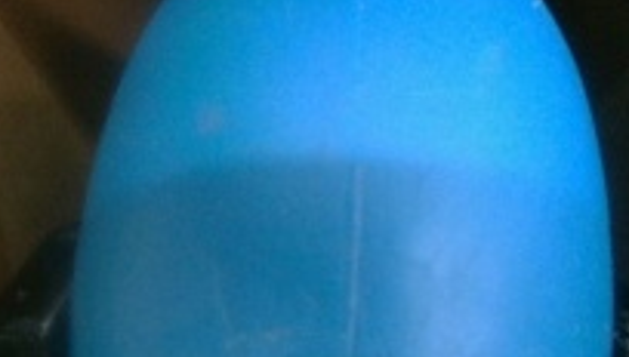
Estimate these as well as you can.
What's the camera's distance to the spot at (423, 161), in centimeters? Somewhere near 7.1 centimeters.
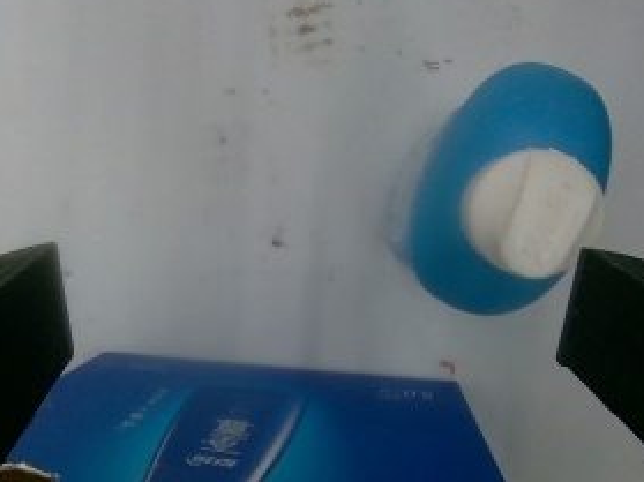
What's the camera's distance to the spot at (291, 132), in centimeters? Somewhere near 32.2 centimeters.
